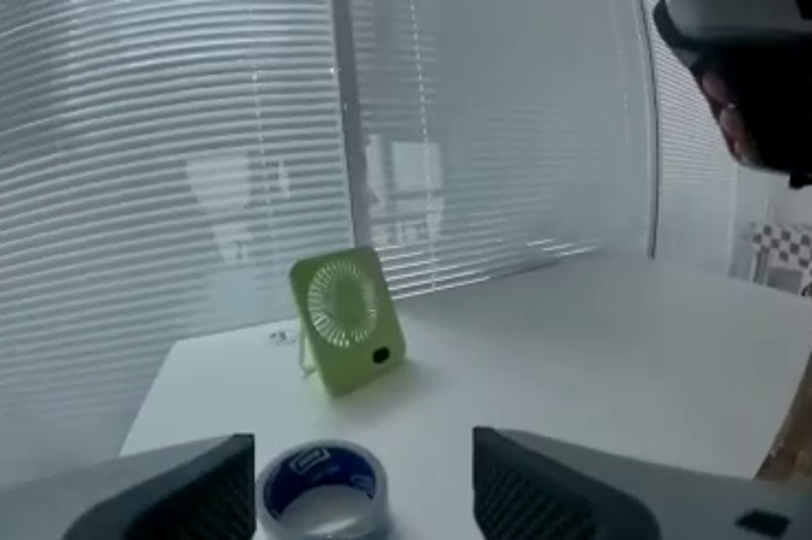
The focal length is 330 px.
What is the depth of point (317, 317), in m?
0.357
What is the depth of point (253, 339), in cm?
52.8
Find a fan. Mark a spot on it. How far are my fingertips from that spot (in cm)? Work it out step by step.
Where the fingertips would meet: at (389, 431), depth ~ 11.0 cm
Fan: at (350, 323), depth ~ 37.7 cm
Forward = object depth - fingertip depth = 37.7 - 11.0 = 26.7 cm
Right of the fingertips ~ -2.8 cm
Down from the fingertips ~ -0.2 cm
Straight-line distance = sqrt(forward**2 + right**2 + down**2) = sqrt(26.7**2 + (-2.8)**2 + (-0.2)**2) = 26.8 cm
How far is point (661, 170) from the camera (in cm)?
78.1
